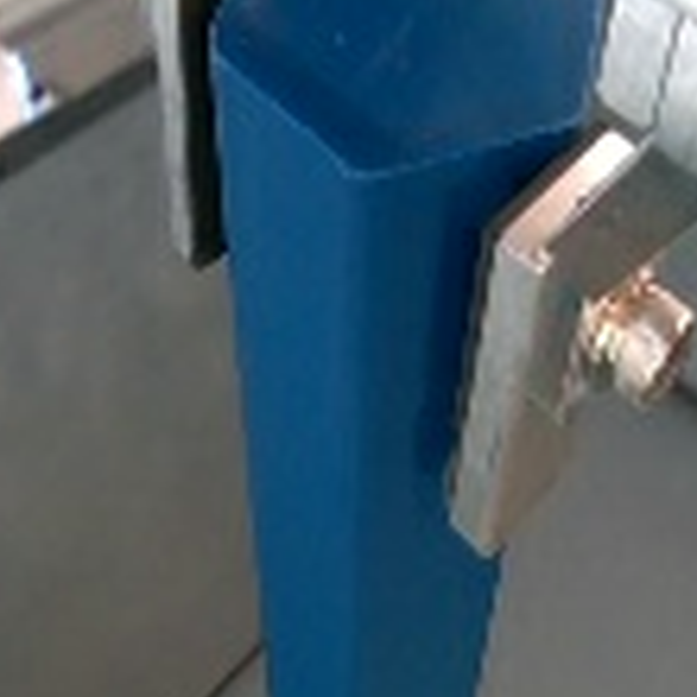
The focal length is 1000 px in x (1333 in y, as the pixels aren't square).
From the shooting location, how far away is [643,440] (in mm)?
610

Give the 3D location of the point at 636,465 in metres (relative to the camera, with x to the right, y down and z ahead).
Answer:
(0.171, 0.053, 0.597)

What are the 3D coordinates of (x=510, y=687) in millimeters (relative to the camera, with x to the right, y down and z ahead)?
(82, 129, 495)

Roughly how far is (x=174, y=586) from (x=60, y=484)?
2.64 inches

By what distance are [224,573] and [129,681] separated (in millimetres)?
64

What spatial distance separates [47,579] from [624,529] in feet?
1.048

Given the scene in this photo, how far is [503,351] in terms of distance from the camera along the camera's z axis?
12.9 cm

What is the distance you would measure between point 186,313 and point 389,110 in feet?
1.236

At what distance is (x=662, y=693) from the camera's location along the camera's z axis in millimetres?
499

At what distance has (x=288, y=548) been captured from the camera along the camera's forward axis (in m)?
0.179

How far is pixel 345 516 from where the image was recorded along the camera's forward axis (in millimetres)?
158

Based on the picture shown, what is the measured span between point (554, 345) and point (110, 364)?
1.211 ft

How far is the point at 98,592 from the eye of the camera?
448mm

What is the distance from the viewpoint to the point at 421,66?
0.136 metres

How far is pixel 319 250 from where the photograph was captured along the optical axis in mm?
136

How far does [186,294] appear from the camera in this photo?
0.500 m

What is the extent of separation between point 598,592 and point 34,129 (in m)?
0.346

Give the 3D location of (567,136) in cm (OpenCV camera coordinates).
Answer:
(2.7, -2.0, 13.1)
